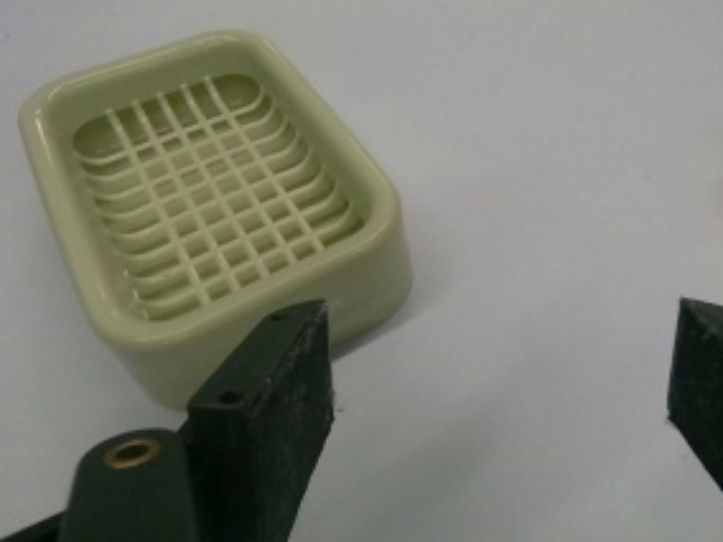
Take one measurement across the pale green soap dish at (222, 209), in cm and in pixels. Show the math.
Actual size ≈ 8.3 cm
Edges: (69, 263), (359, 146)
Size in pixels = √((359 − 69)² + (263 − 146)²) = 313 px
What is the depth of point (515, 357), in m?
0.16
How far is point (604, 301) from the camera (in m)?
0.17
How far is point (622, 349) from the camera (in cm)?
16.5
